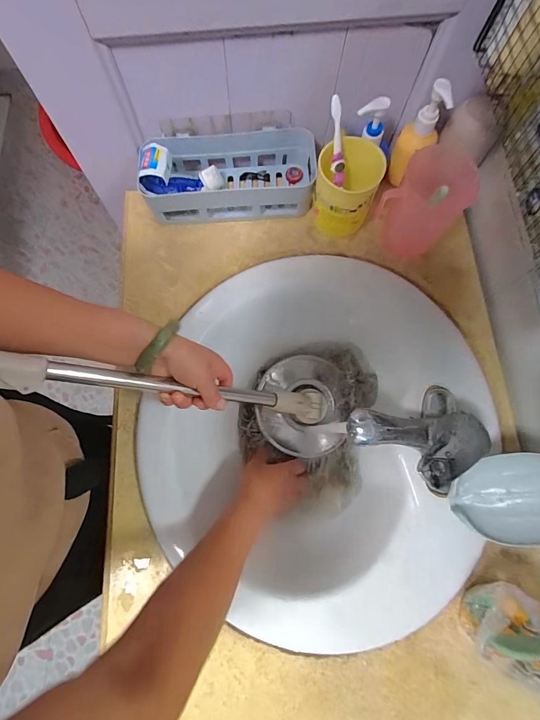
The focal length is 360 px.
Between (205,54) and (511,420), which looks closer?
(205,54)

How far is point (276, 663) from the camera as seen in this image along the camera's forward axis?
15.86 inches

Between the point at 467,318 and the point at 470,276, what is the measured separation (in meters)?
0.06

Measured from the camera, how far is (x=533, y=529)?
373 millimetres

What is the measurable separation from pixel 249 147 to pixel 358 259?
23.8 cm

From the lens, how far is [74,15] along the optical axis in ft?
1.18

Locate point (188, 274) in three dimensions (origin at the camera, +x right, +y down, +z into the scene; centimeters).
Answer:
(-12.8, -13.3, 53.5)

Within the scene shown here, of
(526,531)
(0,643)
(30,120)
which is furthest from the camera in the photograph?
(30,120)

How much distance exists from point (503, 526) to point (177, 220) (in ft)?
1.89

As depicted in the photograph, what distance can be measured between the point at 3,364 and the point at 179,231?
331 millimetres

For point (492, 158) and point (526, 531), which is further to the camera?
point (492, 158)

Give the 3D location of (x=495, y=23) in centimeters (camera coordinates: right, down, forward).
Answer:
(21.0, -31.8, 35.0)

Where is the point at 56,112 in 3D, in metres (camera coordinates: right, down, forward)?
(-0.298, -0.342, 0.471)

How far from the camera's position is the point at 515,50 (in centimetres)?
32.2

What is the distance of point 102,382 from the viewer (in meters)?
0.36

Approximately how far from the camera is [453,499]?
0.41m

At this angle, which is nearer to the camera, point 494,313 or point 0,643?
point 0,643

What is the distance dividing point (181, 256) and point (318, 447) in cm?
36.3

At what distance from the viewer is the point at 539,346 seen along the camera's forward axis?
0.45m

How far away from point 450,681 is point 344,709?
119 mm

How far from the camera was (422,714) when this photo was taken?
39.4 centimetres

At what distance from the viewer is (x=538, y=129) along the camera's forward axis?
30.6cm

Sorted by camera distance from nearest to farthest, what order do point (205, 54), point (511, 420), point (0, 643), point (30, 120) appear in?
point (0, 643) < point (205, 54) < point (511, 420) < point (30, 120)
